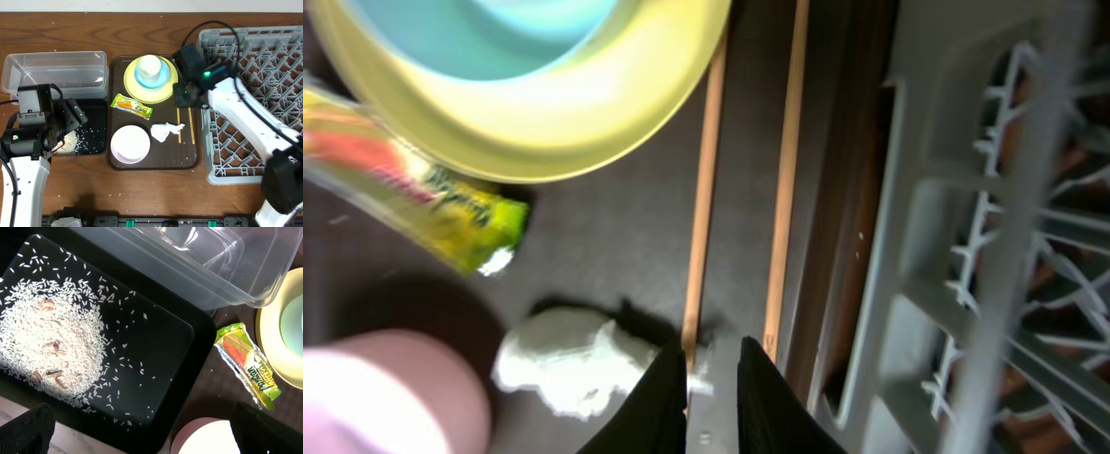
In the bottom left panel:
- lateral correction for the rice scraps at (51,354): Left
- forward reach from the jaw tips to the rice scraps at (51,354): 15 cm
